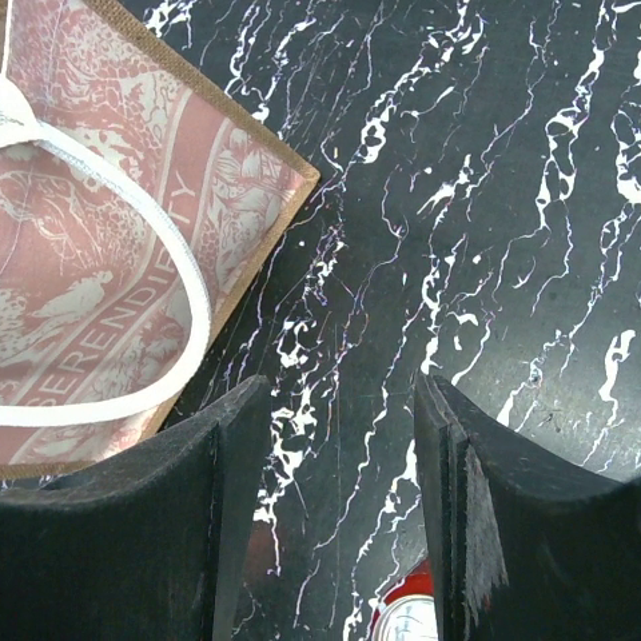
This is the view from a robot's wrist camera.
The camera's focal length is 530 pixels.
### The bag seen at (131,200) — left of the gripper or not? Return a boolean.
True

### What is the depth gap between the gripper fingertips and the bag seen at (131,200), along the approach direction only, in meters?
Approximately 0.154 m.

